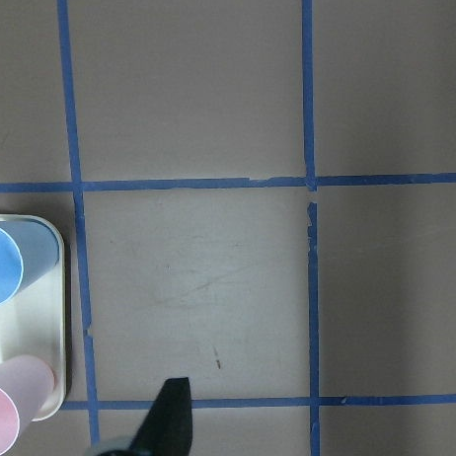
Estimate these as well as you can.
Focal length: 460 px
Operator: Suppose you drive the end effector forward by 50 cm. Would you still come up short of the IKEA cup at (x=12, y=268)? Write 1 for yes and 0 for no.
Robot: 0
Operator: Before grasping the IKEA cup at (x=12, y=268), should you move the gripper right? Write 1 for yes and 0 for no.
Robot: 0
